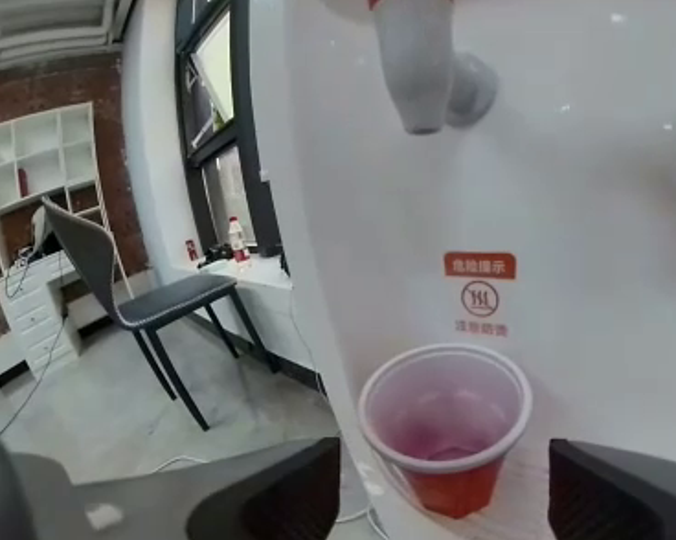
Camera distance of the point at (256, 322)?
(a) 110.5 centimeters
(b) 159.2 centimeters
(a)
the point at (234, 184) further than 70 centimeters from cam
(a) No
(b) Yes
(b)
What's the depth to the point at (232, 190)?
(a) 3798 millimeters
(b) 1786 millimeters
(b)
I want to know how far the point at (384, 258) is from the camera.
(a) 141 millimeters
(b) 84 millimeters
(a)
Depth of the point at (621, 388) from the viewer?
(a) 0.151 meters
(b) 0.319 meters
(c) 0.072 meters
(c)
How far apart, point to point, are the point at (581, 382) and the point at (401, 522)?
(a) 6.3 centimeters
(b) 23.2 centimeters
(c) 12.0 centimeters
(b)
